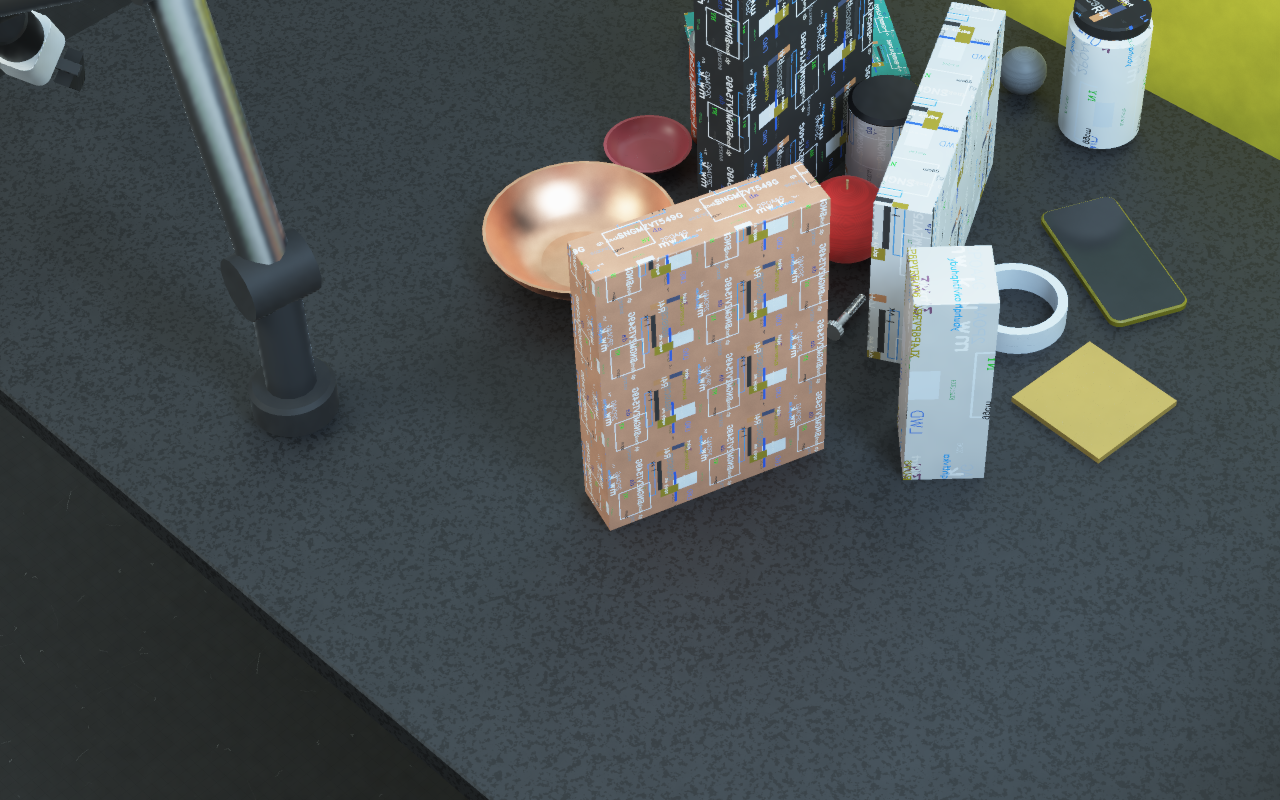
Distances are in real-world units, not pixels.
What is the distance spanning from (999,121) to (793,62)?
299 mm

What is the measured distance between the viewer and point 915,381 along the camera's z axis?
2088 mm

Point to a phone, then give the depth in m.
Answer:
(1113,262), 2.343 m

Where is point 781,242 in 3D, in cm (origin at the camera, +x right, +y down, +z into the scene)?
(11.2, -12.4, 200.4)

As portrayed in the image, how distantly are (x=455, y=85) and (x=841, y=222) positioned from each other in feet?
1.562

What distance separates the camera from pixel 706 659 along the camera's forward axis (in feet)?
6.721

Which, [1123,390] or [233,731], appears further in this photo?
[233,731]

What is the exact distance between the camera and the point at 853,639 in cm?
205.8

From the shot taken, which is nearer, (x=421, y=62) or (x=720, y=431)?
(x=720, y=431)

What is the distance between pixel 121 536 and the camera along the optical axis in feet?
10.024

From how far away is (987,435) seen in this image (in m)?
2.135

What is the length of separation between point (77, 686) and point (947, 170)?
4.174ft

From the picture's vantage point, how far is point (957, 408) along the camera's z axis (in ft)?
6.928

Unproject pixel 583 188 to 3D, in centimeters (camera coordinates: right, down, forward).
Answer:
(-5.4, -20.1, 241.3)

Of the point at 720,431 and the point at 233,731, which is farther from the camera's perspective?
the point at 233,731

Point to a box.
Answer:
[947,361]

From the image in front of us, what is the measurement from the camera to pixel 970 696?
2.014m

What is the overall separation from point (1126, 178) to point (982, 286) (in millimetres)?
459

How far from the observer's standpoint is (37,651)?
2.937m
